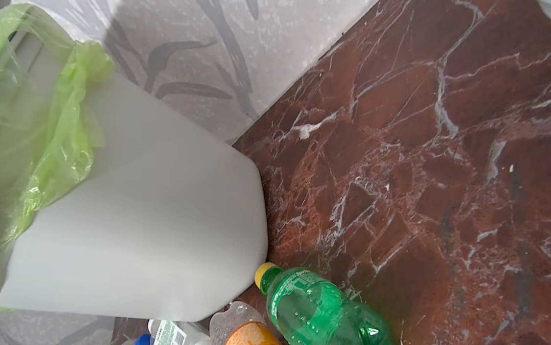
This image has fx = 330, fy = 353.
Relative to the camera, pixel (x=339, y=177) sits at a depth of 371 mm.
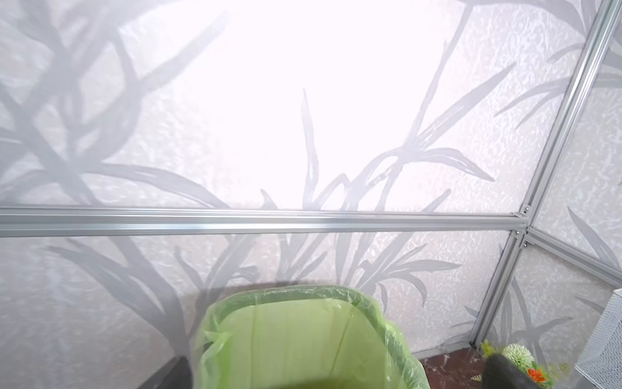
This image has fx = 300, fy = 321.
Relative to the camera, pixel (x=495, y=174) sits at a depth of 675 mm.
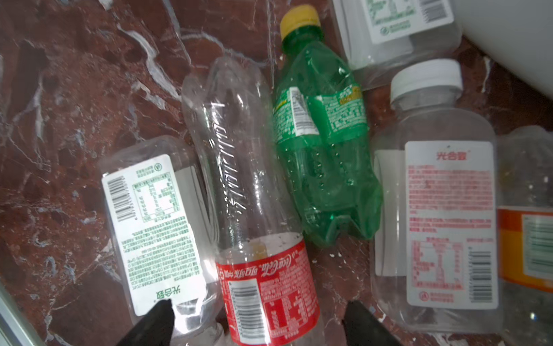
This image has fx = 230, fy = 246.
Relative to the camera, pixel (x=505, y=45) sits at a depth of 170 mm.
